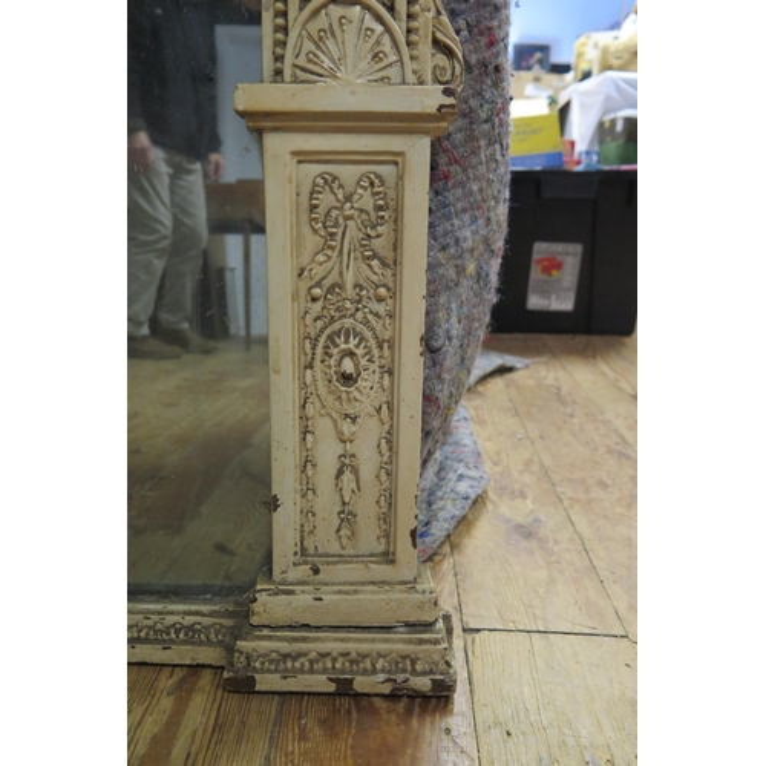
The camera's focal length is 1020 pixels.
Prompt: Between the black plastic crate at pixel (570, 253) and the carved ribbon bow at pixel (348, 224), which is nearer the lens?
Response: the carved ribbon bow

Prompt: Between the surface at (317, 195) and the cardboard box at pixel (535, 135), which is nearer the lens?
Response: the surface at (317, 195)

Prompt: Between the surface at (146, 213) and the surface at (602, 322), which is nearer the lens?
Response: the surface at (146, 213)

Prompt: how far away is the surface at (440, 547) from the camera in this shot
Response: 1152 millimetres

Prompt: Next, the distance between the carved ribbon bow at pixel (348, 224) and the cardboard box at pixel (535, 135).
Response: 1332 millimetres

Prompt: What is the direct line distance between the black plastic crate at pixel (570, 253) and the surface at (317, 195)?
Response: 1321 millimetres

